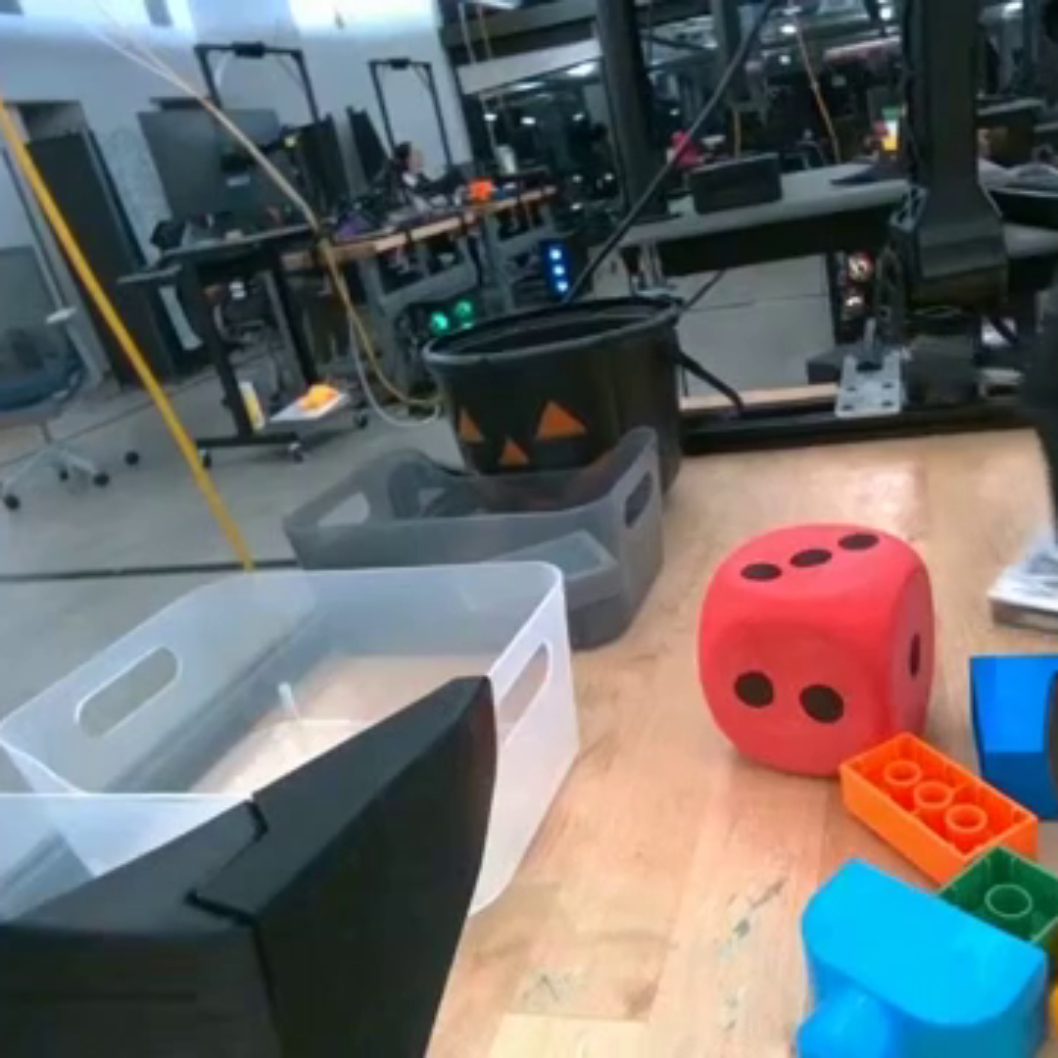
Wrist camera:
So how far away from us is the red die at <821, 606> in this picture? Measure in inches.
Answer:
about 13.9 inches
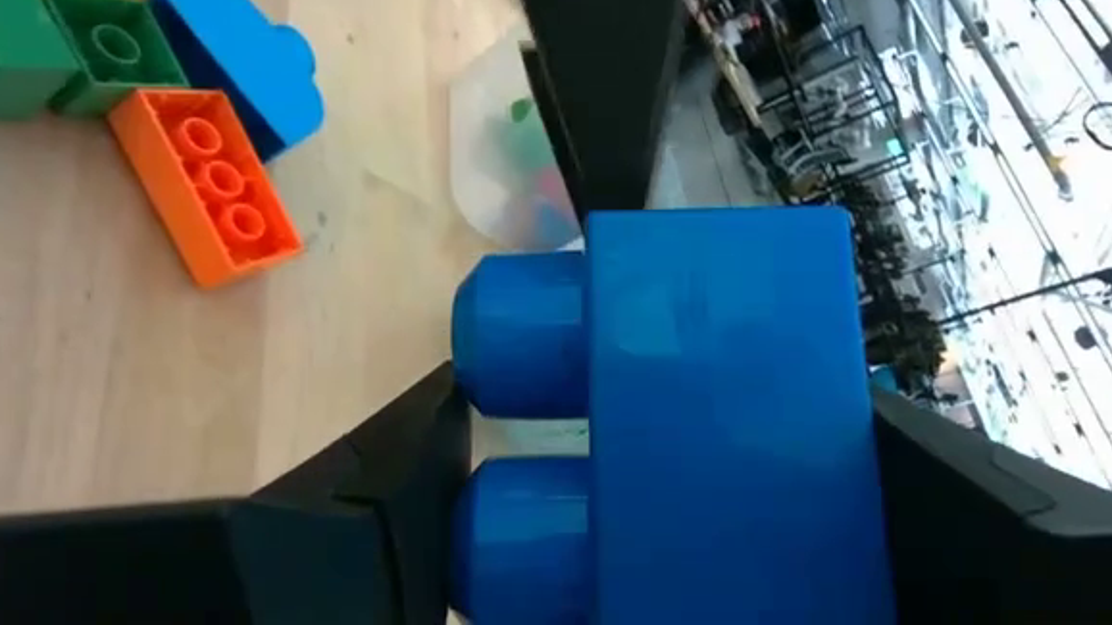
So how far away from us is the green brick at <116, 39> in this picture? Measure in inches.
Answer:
about 7.7 inches
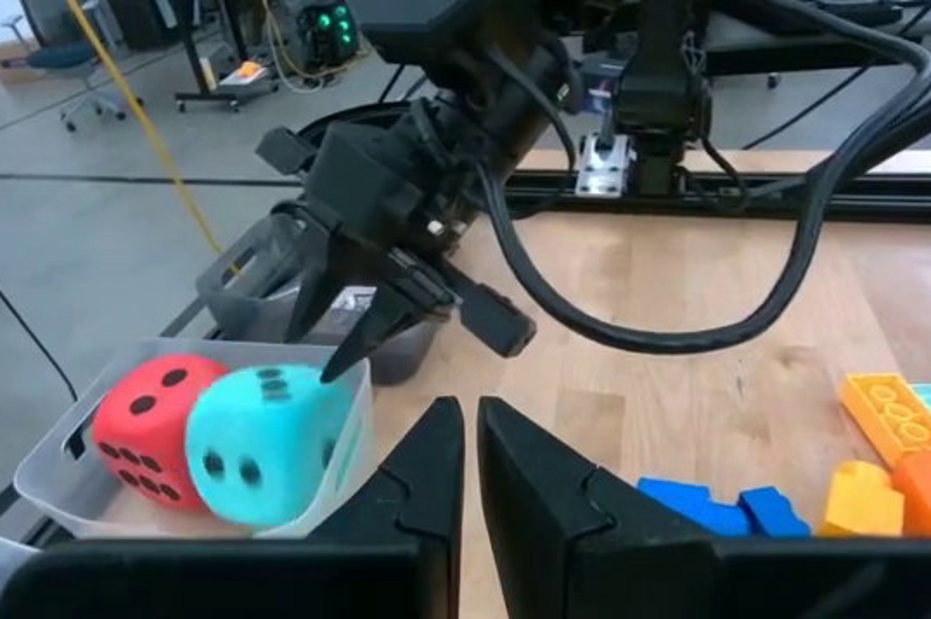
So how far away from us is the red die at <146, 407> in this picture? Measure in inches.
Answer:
about 14.0 inches
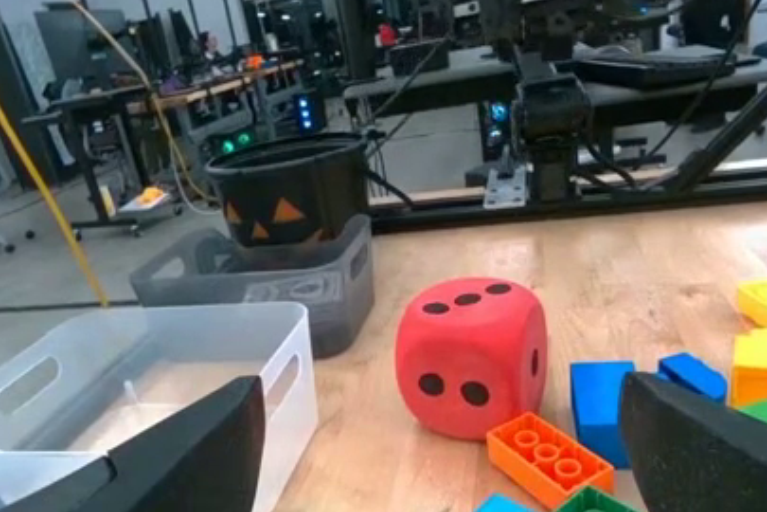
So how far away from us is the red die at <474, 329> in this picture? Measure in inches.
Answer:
about 13.9 inches
